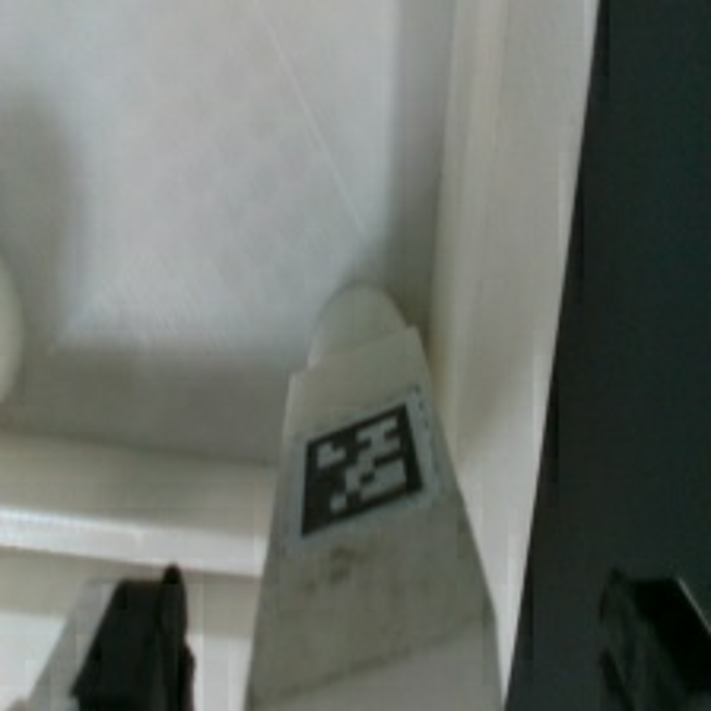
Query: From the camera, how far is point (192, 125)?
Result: 5.4 inches
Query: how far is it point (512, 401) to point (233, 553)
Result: 3.0 inches
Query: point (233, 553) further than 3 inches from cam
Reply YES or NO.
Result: YES
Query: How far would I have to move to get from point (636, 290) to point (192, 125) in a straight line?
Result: 5.2 inches
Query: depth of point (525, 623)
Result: 6.7 inches
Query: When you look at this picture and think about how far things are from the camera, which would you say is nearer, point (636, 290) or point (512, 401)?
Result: point (512, 401)
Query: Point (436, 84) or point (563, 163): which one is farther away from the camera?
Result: point (436, 84)
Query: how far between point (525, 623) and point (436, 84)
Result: 4.1 inches
